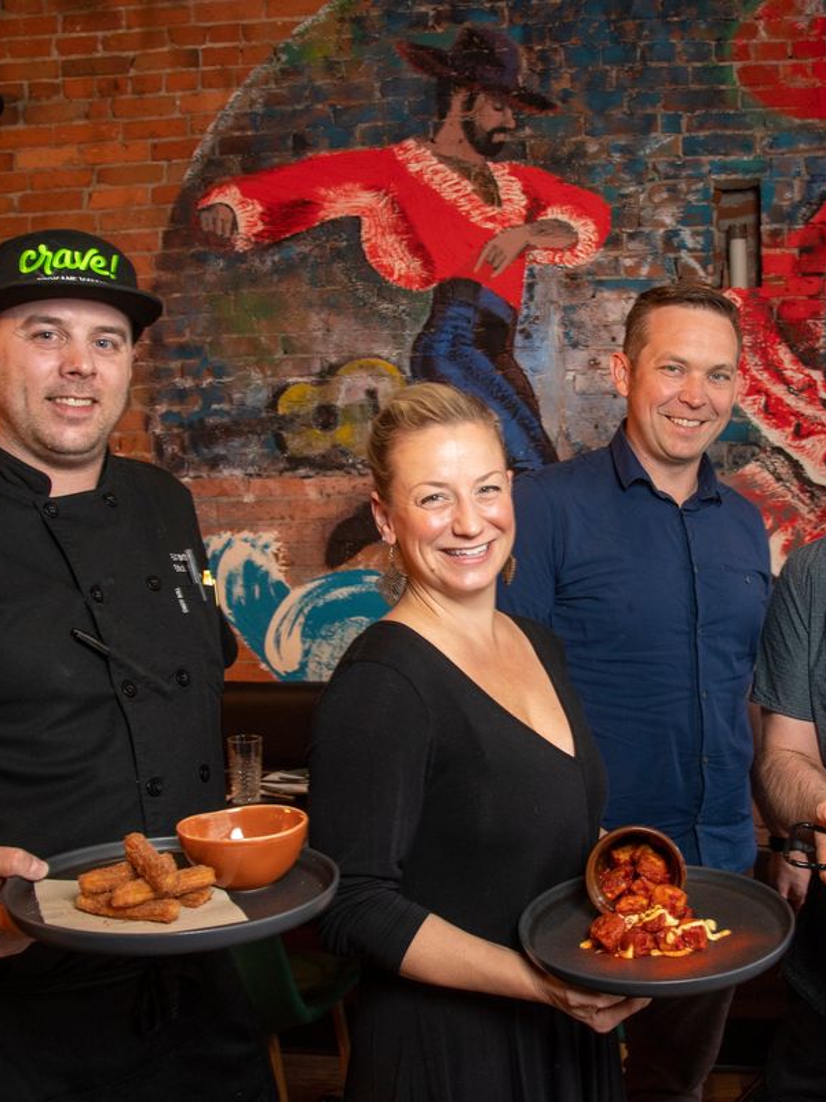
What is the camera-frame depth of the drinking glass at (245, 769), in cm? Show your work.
Opposite edges: (244, 733), (244, 805)
True size parallel to the image plane ≈ 20.9 cm
Size in pixels = 805 - 733 = 72 px
Focal length ≈ 1160 px
Distance = focal length × true size / size in pixels = 1160 × 20.9 / 72 = 336.7 cm
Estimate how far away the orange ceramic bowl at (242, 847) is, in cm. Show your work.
Opposite edges: (179, 847), (308, 826)
True size parallel to the image plane ≈ 17.4 cm
Size in pixels = √((308 - 179)² + (847 - 826)²) = 131 px
Distance = focal length × true size / size in pixels = 1160 × 17.4 / 131 = 154.1 cm
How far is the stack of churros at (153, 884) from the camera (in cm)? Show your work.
Opposite edges: (77, 878), (215, 878)
True size parallel to the image plane ≈ 17.7 cm
Size in pixels = 215 - 77 = 138 px
Distance = focal length × true size / size in pixels = 1160 × 17.7 / 138 = 148.8 cm
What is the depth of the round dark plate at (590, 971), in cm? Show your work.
Opposite edges: (521, 947), (795, 920)
True size parallel to the image plane ≈ 36.4 cm
Size in pixels = √((795 - 521)² + (947 - 920)²) = 275 px
Distance = focal length × true size / size in pixels = 1160 × 36.4 / 275 = 153.5 cm
